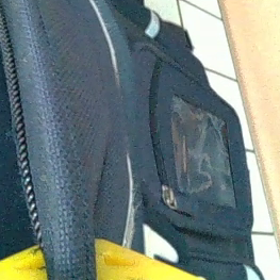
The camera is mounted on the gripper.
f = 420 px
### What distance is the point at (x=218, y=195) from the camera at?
13.6 inches

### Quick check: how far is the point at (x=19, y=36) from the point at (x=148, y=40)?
10.3 inches

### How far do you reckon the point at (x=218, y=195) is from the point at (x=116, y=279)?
11.0 inches

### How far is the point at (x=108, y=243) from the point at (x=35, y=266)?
0.7 inches

